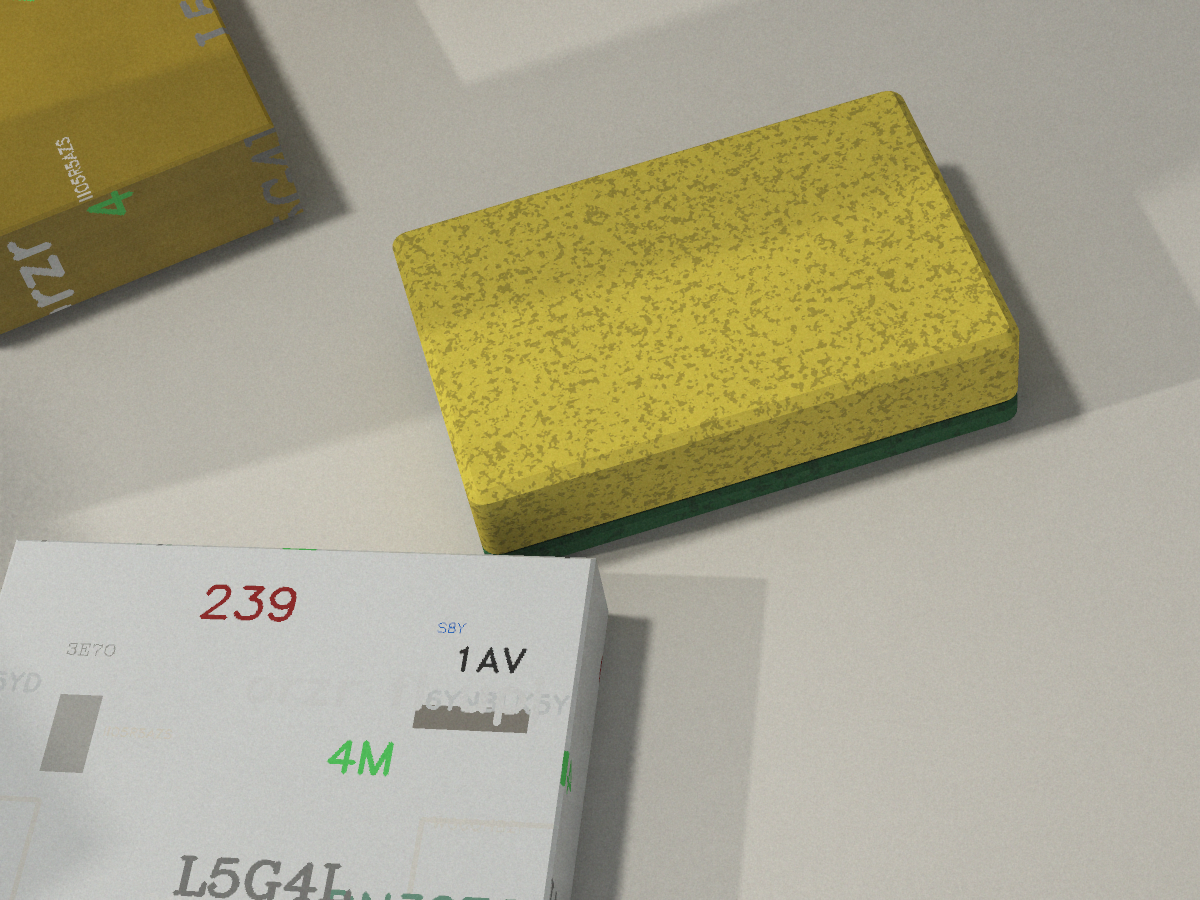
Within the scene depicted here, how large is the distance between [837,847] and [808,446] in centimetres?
8.0

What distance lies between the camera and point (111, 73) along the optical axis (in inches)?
20.35

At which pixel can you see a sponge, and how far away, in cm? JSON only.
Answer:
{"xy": [707, 328], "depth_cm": 46.1}

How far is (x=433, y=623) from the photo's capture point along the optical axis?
1.437 feet

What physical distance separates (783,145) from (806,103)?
0.046 m

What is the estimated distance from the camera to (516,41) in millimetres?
551

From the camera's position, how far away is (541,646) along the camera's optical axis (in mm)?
432

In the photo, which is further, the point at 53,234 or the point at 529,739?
the point at 53,234

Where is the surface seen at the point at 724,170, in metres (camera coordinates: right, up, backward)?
(0.025, 0.057, -0.484)

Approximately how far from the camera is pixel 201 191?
50.8 cm

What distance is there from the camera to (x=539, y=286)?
18.60 inches

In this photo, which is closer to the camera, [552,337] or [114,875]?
[114,875]

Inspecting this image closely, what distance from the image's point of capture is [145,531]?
48.4 cm

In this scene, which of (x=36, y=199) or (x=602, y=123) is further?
(x=602, y=123)

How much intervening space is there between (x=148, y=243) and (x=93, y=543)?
3.27 inches

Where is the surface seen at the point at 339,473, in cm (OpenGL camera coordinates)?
(-5.3, -0.5, -48.6)

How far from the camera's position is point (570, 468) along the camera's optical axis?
0.447 meters

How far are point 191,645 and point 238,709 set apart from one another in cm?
1.7
